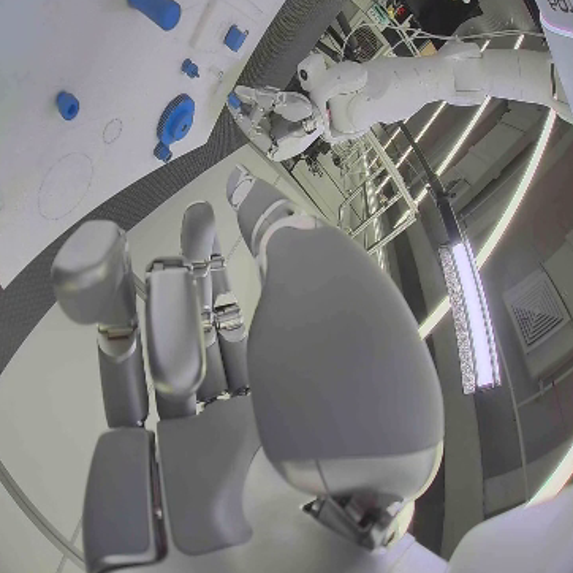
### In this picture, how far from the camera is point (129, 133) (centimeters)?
About 16.7cm from the camera.

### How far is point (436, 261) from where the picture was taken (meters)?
2.208m from the camera.

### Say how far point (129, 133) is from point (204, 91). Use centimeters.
That's roughly 13.4cm.

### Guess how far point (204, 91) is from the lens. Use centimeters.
Depth: 24.3cm.

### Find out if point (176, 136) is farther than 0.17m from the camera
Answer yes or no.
Yes

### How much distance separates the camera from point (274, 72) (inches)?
Looks like 16.5in.

